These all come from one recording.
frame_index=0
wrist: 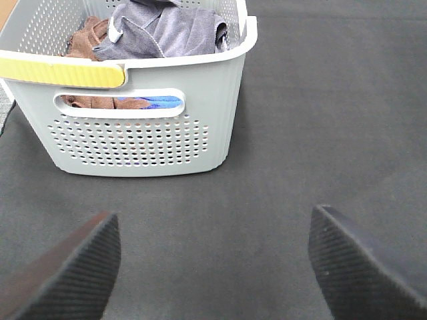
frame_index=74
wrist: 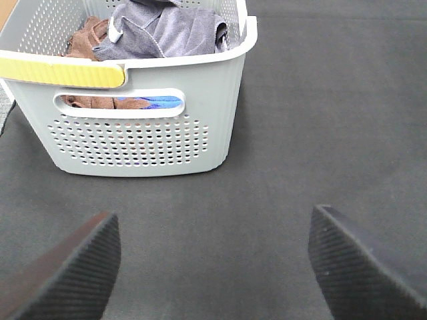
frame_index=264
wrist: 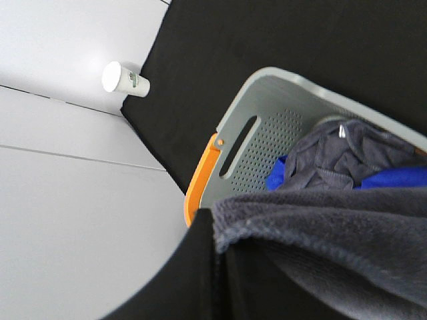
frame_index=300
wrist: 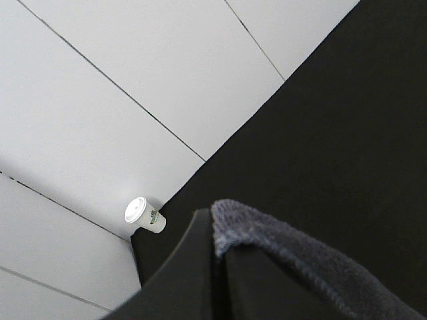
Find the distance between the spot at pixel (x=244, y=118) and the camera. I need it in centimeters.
116 cm.
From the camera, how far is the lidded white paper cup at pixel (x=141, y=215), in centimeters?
105 cm.
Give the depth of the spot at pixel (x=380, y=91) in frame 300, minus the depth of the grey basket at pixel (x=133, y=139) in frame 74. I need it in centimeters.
48 cm.
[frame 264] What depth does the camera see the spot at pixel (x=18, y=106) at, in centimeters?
82 cm.
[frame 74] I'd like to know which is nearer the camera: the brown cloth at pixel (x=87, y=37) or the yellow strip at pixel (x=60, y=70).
The yellow strip.
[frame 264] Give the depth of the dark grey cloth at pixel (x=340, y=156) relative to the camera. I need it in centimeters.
47 cm.
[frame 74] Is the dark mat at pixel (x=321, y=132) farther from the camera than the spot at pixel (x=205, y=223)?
Yes.
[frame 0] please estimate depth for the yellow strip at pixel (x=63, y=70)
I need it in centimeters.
28 cm.
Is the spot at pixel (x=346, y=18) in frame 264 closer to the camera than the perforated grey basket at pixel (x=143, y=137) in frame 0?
No.
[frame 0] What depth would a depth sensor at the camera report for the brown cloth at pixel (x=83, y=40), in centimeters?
51 cm.
